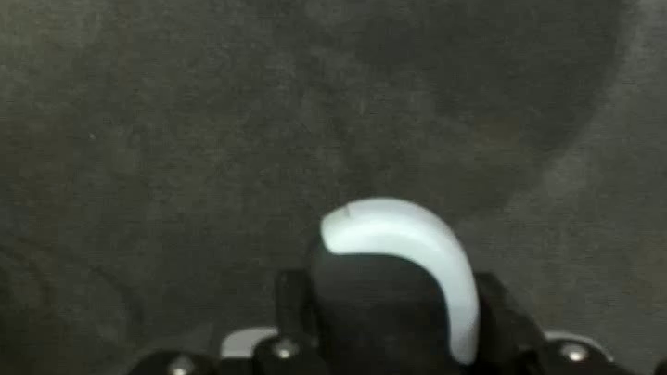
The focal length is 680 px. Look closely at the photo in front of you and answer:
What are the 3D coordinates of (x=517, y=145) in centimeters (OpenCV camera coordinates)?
(5.6, -1.3, 22.0)

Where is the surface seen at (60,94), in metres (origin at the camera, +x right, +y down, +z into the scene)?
(-0.083, -0.028, 0.203)

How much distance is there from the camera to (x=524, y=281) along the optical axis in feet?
0.785

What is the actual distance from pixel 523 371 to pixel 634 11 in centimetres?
12.1

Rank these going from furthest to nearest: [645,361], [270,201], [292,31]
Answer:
[645,361]
[270,201]
[292,31]

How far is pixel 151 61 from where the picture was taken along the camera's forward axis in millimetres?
201

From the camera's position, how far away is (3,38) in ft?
0.639

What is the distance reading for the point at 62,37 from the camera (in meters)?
0.196

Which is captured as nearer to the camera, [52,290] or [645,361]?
[52,290]

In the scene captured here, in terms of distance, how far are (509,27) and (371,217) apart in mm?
85

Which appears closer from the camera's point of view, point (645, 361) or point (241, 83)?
point (241, 83)

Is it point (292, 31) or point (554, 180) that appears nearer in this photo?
point (292, 31)

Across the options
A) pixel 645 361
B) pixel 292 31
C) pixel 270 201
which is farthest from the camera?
pixel 645 361

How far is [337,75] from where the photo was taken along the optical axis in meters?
0.207

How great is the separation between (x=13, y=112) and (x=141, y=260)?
0.062 meters

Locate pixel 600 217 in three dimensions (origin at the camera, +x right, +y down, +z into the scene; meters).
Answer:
(0.086, 0.010, 0.232)

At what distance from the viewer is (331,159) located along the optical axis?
0.711 feet

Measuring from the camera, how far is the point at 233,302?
0.235m

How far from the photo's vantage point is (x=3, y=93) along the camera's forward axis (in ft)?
0.660

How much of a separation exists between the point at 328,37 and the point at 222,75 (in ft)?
0.109

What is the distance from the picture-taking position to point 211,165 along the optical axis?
0.215m

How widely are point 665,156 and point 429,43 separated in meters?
0.084

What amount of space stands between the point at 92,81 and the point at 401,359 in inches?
4.83
